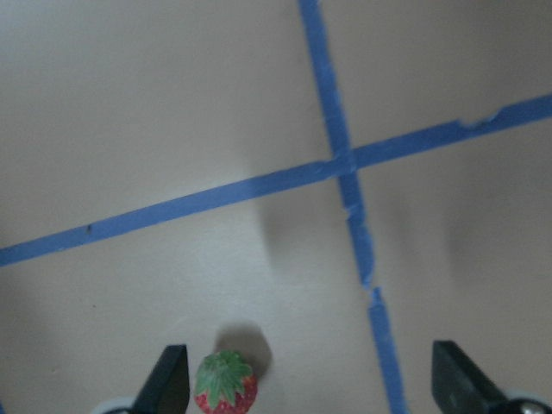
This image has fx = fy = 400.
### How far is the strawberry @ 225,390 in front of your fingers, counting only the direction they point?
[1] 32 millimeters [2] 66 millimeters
[1]

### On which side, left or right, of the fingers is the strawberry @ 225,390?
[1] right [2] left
[2]

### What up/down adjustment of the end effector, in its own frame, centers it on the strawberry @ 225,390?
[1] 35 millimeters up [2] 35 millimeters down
[2]

